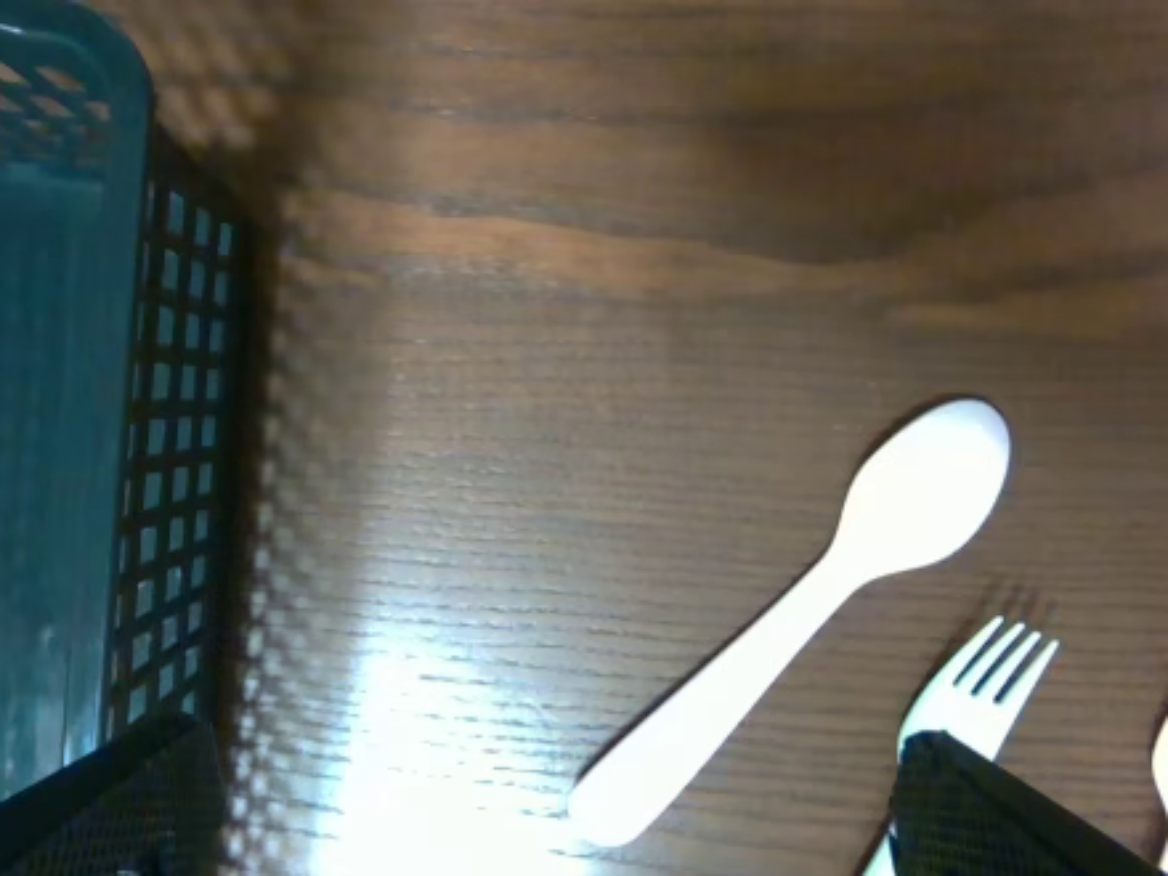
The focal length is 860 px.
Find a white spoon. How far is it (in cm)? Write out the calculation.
Position in the image: (933, 479)
Edge pixels: (583, 834), (999, 417)
Apparent size = √((999 - 583)² + (834 - 417)²) = 589 px
Real size ≈ 16.2 cm
Distance = focal length × real size / apparent size = 860 × 16.2 / 589 = 23.7 cm
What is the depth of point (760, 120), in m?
0.23
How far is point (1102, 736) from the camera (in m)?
0.23
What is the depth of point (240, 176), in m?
0.24
